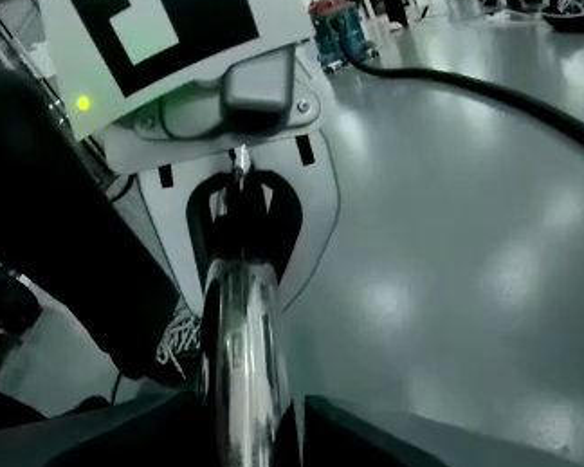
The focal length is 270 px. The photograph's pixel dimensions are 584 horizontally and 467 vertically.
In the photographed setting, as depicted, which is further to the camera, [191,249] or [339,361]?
[339,361]

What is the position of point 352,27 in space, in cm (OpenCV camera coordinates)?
(40.5, -126.3, 150.5)

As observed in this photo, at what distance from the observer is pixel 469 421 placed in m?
0.238

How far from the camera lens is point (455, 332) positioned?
320 millimetres

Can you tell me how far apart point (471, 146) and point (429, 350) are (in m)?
0.496

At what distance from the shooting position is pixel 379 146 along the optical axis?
73.6 cm

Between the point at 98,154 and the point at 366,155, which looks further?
the point at 98,154

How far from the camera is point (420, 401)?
27.5cm

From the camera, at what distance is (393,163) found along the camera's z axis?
2.136 ft

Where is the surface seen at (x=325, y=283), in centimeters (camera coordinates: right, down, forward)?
(5.8, 8.6, 46.3)

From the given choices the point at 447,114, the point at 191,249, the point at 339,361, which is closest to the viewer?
the point at 191,249

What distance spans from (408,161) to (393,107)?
1.230 feet

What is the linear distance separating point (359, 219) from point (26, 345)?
1.385m

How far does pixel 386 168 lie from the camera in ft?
2.126

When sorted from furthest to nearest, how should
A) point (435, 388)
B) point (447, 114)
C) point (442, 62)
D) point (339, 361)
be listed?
point (442, 62)
point (447, 114)
point (339, 361)
point (435, 388)

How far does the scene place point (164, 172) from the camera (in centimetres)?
12.7

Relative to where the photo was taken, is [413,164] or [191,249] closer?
[191,249]

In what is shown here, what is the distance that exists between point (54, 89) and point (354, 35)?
8.452 ft

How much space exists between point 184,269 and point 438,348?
0.327 metres

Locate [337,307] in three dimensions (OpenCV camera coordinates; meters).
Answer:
(0.074, 0.115, 0.419)

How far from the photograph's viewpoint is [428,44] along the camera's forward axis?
1.463 metres

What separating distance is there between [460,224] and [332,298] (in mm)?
254

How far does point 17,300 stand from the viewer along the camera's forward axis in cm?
85.1
